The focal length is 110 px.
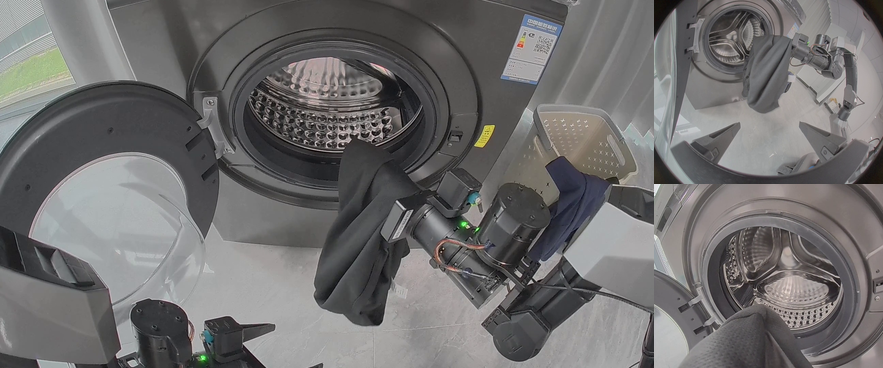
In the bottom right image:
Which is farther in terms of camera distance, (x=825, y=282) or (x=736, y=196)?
(x=825, y=282)

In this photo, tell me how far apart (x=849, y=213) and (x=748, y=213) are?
0.131m

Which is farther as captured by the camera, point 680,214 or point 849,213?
point 680,214

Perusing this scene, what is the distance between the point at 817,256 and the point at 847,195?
32.7 centimetres

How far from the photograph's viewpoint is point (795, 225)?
13.4 centimetres

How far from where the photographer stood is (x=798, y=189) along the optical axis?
117 millimetres

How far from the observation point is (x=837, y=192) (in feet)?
0.338

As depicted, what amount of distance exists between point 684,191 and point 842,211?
27.0 cm

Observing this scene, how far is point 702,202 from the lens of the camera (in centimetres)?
16.1

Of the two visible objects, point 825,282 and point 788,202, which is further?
point 825,282

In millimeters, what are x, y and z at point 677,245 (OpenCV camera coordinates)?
(-230, -77, 230)

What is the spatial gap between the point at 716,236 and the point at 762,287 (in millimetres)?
421

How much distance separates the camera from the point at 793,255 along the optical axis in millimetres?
439

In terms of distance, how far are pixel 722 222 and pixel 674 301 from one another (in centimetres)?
23.4

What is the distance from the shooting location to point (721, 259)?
0.264 metres

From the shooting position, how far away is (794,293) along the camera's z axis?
51.1 centimetres

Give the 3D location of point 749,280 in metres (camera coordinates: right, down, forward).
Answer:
(-0.095, 0.023, 0.571)

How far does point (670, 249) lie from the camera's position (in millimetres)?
254

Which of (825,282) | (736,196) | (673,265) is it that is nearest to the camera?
(736,196)

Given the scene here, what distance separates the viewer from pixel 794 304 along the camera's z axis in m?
0.511

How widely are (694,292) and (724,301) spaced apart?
3.72 inches

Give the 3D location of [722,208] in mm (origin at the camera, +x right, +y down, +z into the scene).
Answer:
(-74, -112, 162)

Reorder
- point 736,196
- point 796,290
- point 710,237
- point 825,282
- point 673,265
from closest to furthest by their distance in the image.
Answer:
point 736,196 < point 710,237 < point 673,265 < point 825,282 < point 796,290
